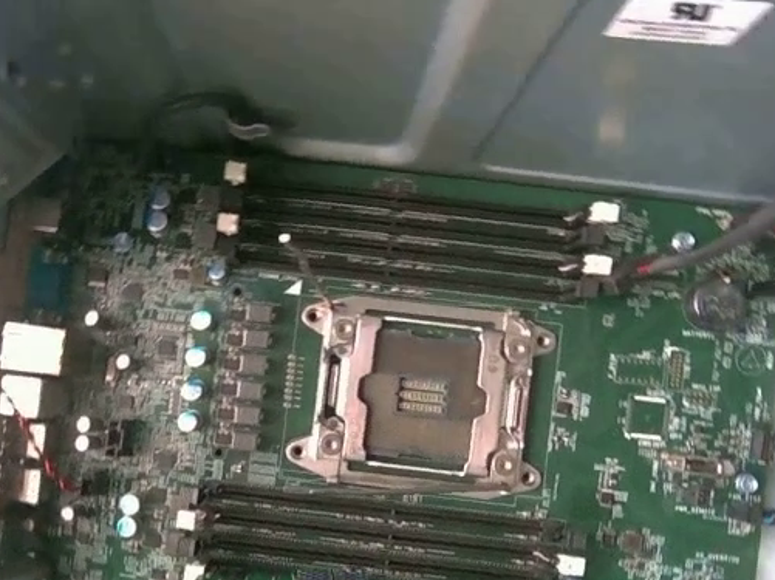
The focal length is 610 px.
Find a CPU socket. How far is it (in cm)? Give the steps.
Location: (421, 382)
Edge pixels: (318, 386), (527, 407)
Size in the image = √((527 - 318)² + (407 - 386)²) = 210 px
True size ≈ 8.4 cm
Distance from the camera = focal length × true size / size in the image = 610 × 8.4 / 210 = 24.4 cm
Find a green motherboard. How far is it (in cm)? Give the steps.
Location: (229, 274)
Edge pixels: (67, 416), (772, 443)
Size in the image = √((772 - 67)² + (443 - 416)²) = 706 px
True size ≈ 28.8 cm
Distance from the camera = focal length × true size / size in the image = 610 × 28.8 / 706 = 24.9 cm
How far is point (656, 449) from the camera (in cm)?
24.6
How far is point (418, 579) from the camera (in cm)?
24.5
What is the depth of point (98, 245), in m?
0.255
